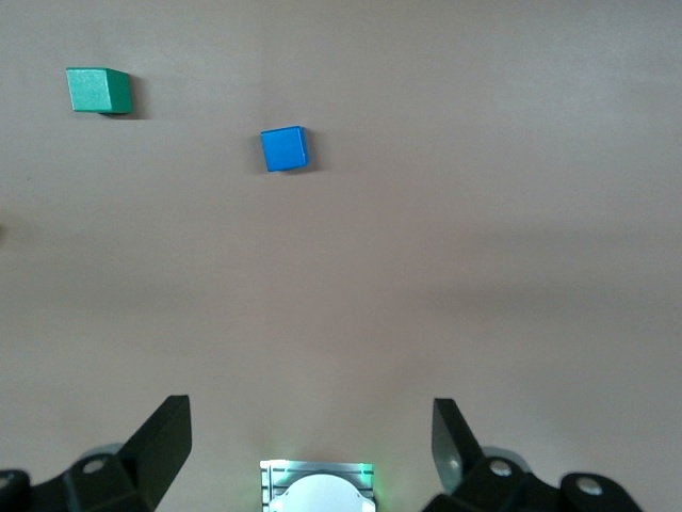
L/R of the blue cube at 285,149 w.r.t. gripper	Left
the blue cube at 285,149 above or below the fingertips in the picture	Above
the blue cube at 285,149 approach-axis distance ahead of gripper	37.5 centimetres
